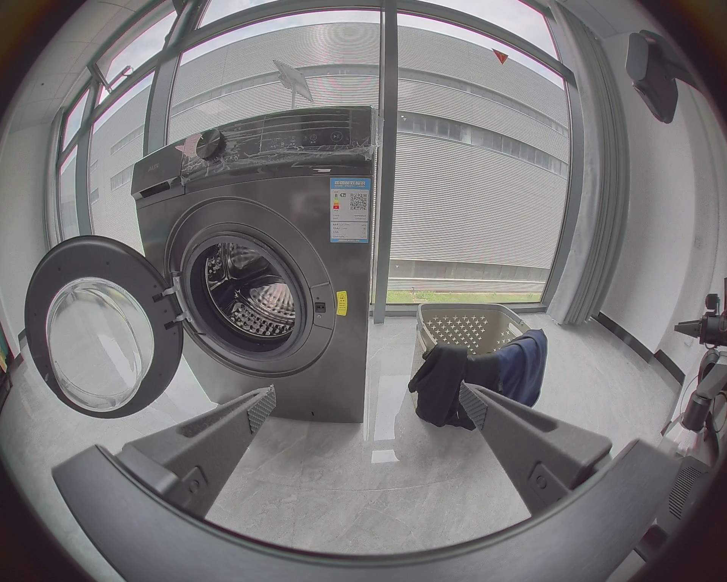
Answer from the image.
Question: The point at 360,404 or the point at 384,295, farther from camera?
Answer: The point at 384,295, I'd say.

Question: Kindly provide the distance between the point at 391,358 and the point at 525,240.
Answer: approx 126.8 centimeters

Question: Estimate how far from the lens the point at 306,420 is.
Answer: Roughly 58.3 centimeters from the viewpoint.

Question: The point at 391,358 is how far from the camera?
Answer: About 91.2 centimeters.

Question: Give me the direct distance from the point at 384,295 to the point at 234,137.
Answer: Close to 97.0 centimeters.

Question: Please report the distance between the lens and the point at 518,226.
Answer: About 110.3 centimeters from the camera.

